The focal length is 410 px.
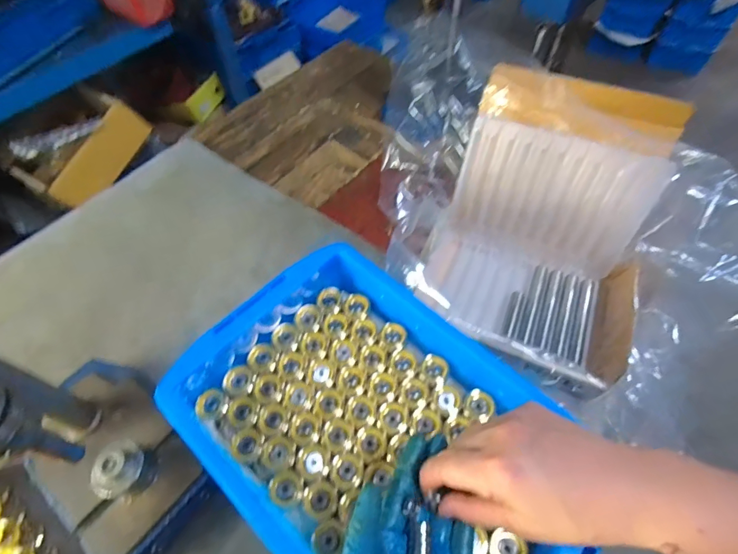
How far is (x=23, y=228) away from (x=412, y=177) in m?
1.086

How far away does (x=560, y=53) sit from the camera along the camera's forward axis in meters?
2.048

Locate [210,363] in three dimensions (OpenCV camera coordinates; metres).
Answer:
(-0.166, 0.091, 0.428)

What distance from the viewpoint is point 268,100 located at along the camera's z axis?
78.8 cm

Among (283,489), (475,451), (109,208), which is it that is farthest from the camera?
(109,208)

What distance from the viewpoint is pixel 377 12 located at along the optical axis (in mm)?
1841

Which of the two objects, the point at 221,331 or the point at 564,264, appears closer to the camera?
the point at 221,331

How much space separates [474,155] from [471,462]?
379 millimetres

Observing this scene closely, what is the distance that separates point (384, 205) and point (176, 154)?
0.404 metres

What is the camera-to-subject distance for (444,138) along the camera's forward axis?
565mm

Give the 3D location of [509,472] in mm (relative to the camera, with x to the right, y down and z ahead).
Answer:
(79, 109, 228)

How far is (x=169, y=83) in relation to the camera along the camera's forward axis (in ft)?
4.343

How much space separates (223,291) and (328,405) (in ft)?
0.787

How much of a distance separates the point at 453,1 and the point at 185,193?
1.699ft

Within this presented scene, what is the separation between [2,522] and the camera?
0.371 metres

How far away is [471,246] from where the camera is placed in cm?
56.9

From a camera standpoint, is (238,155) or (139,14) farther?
(139,14)

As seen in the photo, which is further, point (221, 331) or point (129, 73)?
point (129, 73)

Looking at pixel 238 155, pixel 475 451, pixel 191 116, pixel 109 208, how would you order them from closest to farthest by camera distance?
pixel 475 451 < pixel 109 208 < pixel 238 155 < pixel 191 116

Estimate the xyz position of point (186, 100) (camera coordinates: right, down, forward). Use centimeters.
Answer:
(-62.0, -60.2, 139.1)

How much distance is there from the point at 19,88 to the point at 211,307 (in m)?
0.920

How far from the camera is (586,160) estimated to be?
457 millimetres

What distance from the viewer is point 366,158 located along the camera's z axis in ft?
2.400
